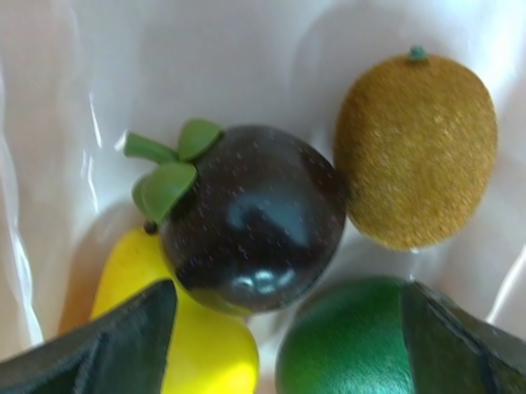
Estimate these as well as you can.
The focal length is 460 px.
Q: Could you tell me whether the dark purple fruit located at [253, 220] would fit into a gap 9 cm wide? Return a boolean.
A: true
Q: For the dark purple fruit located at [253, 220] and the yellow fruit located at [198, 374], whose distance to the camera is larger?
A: the yellow fruit
